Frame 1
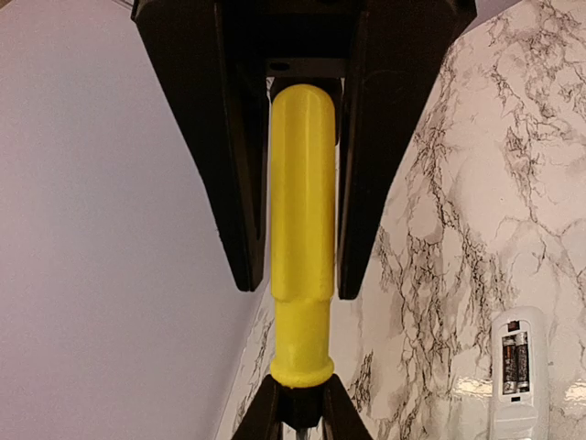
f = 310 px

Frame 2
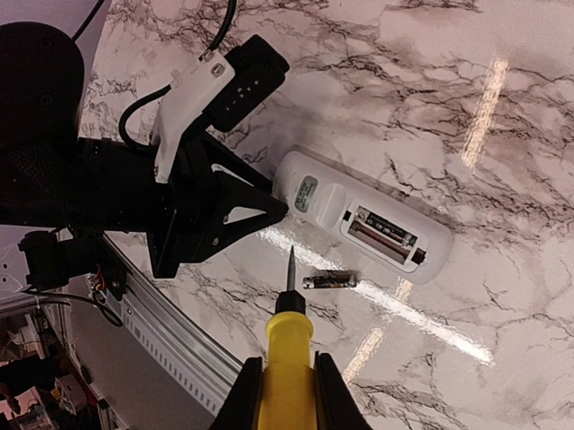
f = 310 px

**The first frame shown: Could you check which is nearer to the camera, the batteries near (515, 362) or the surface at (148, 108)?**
The batteries near (515, 362)

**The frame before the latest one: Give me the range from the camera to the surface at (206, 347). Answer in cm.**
Approximately 56 cm

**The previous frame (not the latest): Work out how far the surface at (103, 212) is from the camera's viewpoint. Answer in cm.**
Approximately 51 cm

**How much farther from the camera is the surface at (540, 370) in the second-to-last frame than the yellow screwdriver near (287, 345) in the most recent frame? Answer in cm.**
6 cm

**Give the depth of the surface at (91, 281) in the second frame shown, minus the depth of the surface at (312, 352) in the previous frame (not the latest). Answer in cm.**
37 cm

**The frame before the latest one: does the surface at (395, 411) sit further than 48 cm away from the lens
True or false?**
False

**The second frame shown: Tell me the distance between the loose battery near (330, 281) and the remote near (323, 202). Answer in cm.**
Approximately 7 cm

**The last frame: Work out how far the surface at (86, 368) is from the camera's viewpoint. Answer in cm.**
Approximately 63 cm

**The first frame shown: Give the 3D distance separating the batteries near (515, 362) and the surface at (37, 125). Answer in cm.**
Approximately 80 cm

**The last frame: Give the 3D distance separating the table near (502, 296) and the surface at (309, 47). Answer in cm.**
Approximately 24 cm

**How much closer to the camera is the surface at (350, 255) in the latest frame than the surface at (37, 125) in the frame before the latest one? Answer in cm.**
21 cm

